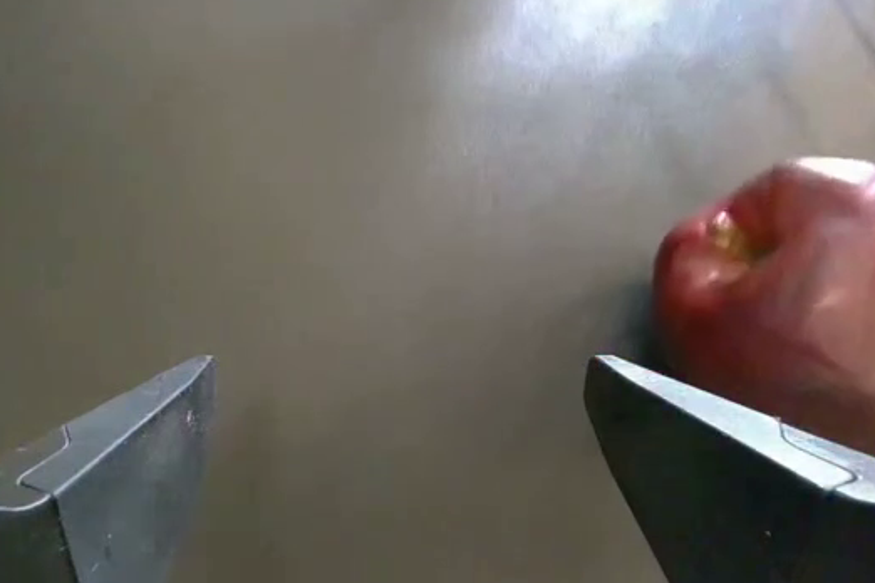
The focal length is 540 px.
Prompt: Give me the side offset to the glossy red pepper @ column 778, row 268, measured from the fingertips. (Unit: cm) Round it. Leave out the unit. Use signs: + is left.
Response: -8

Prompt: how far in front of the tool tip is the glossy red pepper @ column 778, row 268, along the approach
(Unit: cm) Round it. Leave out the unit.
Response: 2

